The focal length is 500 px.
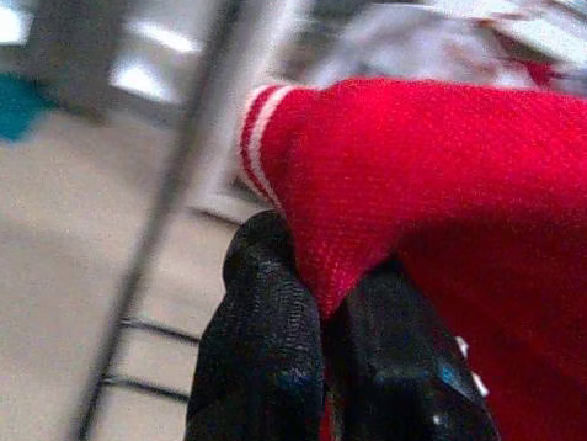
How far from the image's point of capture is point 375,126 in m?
0.066

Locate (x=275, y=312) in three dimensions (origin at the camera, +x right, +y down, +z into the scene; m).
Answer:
(-0.002, 0.011, 0.062)

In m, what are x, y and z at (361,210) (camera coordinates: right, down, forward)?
(0.009, -0.001, 0.065)

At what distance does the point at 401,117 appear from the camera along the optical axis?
0.067 meters

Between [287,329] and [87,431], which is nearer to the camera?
[287,329]

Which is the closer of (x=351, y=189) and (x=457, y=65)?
(x=351, y=189)

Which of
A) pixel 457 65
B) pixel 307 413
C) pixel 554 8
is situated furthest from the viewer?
pixel 554 8

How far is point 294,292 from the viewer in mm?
63

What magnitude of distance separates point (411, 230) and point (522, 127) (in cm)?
2.0

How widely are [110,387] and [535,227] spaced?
37.78 inches

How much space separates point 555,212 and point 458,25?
68.8cm

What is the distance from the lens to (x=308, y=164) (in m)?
0.068

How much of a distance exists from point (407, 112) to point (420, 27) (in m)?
0.699

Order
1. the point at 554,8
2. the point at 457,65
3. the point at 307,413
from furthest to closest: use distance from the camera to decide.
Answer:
the point at 554,8
the point at 457,65
the point at 307,413

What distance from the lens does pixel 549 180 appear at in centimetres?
6.5

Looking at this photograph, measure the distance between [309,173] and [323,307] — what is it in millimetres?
18

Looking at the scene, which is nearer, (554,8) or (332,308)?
(332,308)

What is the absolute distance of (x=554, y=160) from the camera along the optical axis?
0.065 meters

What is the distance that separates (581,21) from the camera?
1024 millimetres

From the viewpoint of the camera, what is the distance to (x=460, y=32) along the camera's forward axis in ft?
2.224

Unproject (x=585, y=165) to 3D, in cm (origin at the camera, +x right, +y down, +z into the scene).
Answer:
(3.6, -0.7, 6.4)

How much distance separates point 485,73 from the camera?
673 mm

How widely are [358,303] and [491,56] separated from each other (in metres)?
0.700
